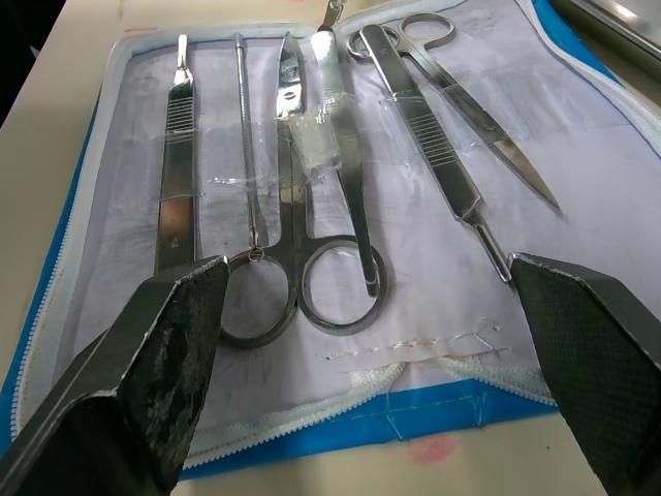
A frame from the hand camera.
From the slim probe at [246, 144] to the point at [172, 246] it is 4.1cm.
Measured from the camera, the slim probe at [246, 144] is 12.5cm away.
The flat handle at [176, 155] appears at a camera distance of 12.3cm.
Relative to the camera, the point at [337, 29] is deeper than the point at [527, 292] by 7.1cm.
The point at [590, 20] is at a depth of 15.8cm.
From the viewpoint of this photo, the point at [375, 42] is 15.0cm away.
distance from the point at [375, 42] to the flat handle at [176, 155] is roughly 8.5cm
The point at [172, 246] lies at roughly 10.5cm from the camera.
